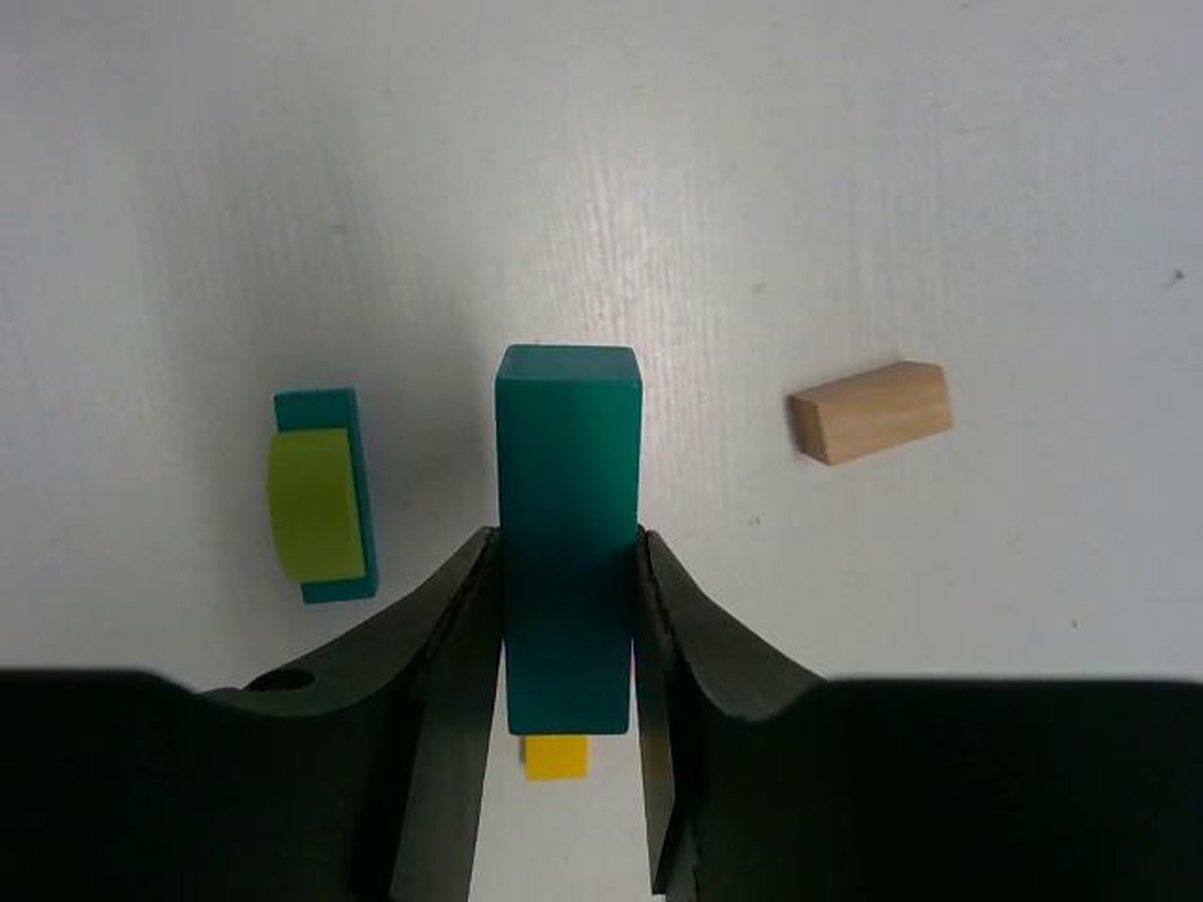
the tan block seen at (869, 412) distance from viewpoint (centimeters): 26.4
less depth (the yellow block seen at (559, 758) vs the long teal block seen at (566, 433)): long teal block
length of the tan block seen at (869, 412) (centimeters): 5.7
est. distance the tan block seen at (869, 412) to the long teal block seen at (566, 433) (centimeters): 17.1
